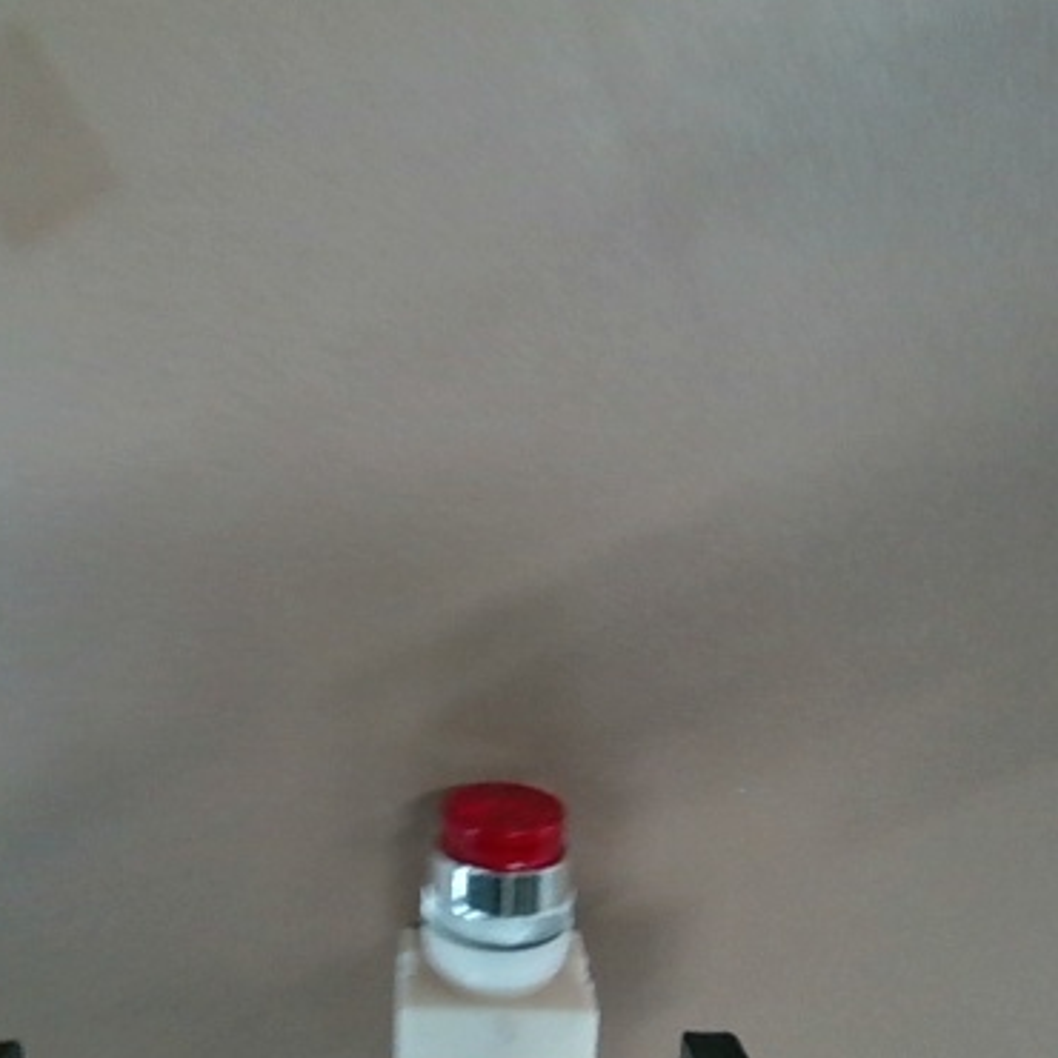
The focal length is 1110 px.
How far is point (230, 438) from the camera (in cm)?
19.9
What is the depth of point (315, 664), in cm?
21.1
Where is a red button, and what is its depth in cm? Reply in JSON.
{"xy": [507, 830], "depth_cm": 19.8}
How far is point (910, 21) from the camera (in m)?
0.181
